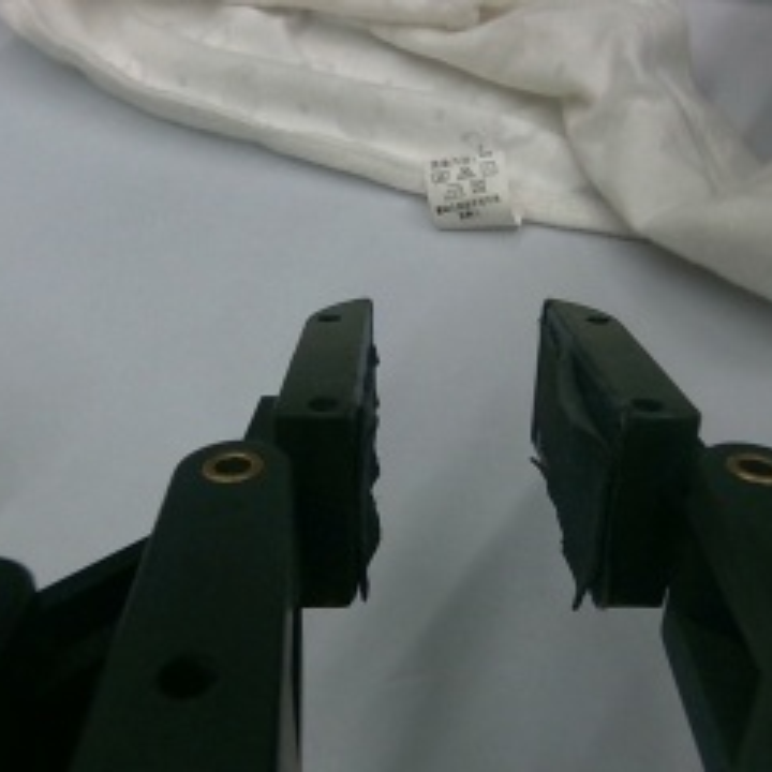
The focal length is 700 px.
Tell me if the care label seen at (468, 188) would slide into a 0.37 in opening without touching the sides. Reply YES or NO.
NO.
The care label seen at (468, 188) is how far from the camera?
17.7 cm.
